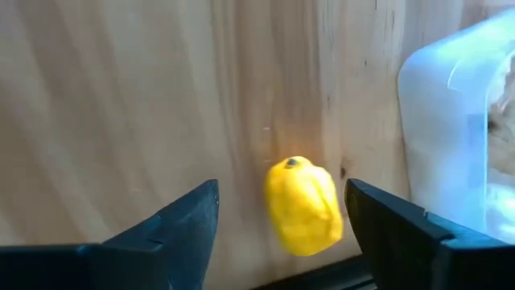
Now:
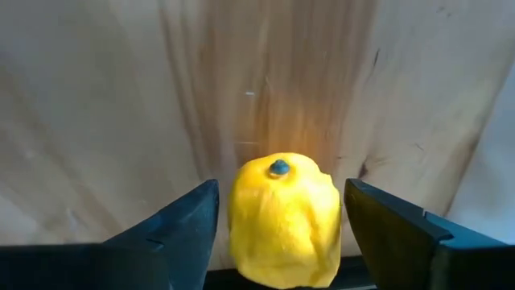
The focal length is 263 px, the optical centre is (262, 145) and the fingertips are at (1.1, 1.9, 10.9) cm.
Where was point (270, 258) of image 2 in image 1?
[300, 218]
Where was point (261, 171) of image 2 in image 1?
[281, 166]
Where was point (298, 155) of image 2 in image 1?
[300, 157]
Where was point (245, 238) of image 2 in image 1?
[281, 206]
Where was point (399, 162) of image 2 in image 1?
[363, 161]
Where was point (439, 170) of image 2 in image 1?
[390, 164]
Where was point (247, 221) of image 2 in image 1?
[280, 196]
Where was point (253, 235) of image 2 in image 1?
[286, 203]
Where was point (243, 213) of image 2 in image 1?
[276, 192]
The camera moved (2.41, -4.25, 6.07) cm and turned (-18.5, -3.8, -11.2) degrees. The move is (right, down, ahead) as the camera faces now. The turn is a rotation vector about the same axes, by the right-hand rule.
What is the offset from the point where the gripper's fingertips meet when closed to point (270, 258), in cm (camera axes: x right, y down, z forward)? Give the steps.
Same point in image 1: (300, 218)
Lens distortion: small
Without the rotation = (300, 218) rotated by (18.5, 3.8, 11.2) degrees = (310, 140)
Shift in y = 140 - 258 = -118 px
Pixels from centre = 140 - 145 = -5 px
Depth = (focal length · move down - pixels from centre · move ahead) / shift = (263 · (-4.25) - (-5) · 6.07) / (-118) = (-1117.75 - (-30.35)) / (-118) = -1087.4 / (-118) = 9.2 cm
Right of the camera = (x - centre x) · depth / focal length = (270 - 262) · 9.2 / 263 = 0.3 cm
Down from the camera = (y - centre y) · depth / focal length = (258 - 145) · 9.2 / 263 = 4.0 cm
Offset = (right, down, depth) - fingertips = (0.3, 4.0, 9.2) - (1.1, 1.9, 10.9) = (-0.8, 2.1, -1.7) cm
Between the fingers? maybe
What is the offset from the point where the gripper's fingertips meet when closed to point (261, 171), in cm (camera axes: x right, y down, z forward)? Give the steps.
Same point in image 1: (281, 166)
Lens distortion: small
Without the rotation = (281, 166) rotated by (18.5, 3.8, 11.2) degrees = (303, 85)
Shift in y = 85 - 171 = -86 px
Pixels from centre = 85 - 145 = -60 px
Depth = (focal length · move down - pixels from centre · move ahead) / shift = (263 · (-4.25) - (-60) · 6.07) / (-86) = (-1117.75 - (-364.2)) / (-86) = -753.55 / (-86) = 8.8 cm
Right of the camera = (x - centre x) · depth / focal length = (261 - 262) · 8.8 / 263 = 0.0 cm
Down from the camera = (y - centre y) · depth / focal length = (171 - 145) · 8.8 / 263 = 0.9 cm
Offset = (right, down, depth) - fingertips = (0.0, 0.9, 8.8) - (1.1, 1.9, 10.9) = (-1.1, -1.0, -2.1) cm
Between the fingers? maybe
